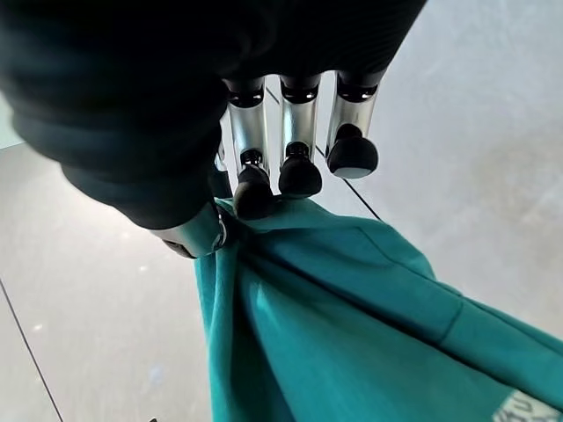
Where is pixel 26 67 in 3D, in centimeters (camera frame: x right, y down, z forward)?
(-3.4, -2.2, 3.9)

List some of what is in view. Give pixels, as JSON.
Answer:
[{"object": "bunched teal cloth", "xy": [353, 317]}]

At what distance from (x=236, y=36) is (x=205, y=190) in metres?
0.038

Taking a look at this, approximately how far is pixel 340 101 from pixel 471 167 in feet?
1.062

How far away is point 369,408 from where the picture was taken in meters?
0.079

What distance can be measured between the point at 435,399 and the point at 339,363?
0.028 metres

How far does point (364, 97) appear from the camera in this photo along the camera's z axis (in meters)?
0.114

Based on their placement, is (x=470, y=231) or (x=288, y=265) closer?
(x=288, y=265)

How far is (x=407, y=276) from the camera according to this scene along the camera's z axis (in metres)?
0.103

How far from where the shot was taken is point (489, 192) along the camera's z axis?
0.348 m

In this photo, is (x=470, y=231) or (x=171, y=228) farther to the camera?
(x=470, y=231)

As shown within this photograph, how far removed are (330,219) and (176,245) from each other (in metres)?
0.062

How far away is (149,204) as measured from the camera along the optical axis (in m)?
0.068

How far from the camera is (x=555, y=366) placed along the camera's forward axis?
0.258ft

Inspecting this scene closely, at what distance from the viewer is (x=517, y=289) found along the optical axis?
0.368m

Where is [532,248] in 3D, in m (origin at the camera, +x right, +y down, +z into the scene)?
(0.323, 0.029, 0.338)

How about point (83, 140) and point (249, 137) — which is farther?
point (249, 137)

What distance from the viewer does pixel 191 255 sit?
95 mm
